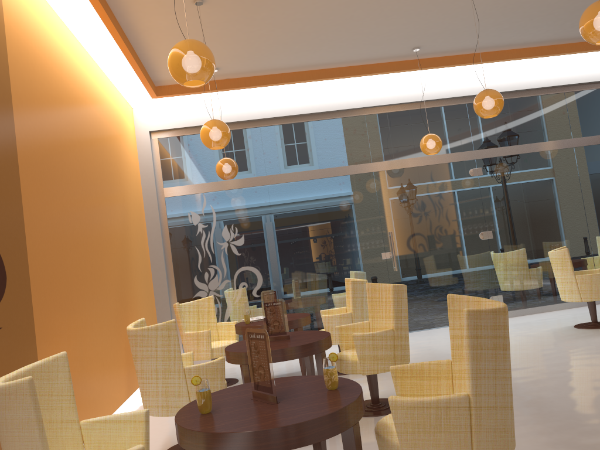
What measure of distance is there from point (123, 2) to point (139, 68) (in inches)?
51.6

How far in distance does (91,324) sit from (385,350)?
2618mm

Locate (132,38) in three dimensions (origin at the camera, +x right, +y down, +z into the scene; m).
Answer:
(-1.87, -2.08, 5.80)

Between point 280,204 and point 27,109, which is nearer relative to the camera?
point 27,109

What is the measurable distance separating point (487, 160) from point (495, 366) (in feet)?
21.5

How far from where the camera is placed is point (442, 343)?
6.72m

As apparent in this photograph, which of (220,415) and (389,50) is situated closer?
(220,415)

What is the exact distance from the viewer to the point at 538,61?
320 inches

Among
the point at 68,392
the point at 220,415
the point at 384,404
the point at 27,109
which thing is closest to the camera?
the point at 220,415

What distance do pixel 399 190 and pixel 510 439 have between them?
236 inches

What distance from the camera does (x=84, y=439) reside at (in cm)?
249

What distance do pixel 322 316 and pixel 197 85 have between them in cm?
309

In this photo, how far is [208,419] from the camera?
2232mm

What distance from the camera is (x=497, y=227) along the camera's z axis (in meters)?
8.09

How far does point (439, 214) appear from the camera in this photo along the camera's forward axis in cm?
803

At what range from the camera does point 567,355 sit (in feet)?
17.1

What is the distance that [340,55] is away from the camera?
7.12 metres

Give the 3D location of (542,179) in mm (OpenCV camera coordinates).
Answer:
(3835, -726, 8205)

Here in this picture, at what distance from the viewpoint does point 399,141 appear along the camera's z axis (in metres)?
8.07

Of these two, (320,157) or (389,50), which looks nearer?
(389,50)

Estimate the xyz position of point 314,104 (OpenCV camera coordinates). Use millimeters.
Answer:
(228, -1835, 7920)

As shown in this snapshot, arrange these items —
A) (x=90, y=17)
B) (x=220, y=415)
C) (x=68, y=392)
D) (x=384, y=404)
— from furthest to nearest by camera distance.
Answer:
(x=90, y=17)
(x=384, y=404)
(x=68, y=392)
(x=220, y=415)

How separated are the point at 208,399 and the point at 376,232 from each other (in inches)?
230
